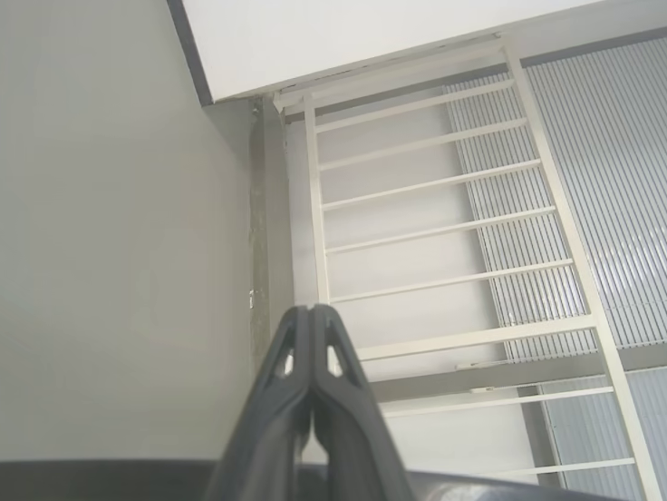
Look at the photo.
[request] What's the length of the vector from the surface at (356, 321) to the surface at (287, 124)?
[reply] Around 0.80 metres, point to point.
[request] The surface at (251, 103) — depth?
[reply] Looks like 1.64 metres.
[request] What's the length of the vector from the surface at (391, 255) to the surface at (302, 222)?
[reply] About 0.34 metres, straight-line.
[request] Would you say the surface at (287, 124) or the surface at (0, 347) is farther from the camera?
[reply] The surface at (287, 124).
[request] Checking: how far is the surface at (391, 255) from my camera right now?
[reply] 1.32 metres, roughly.
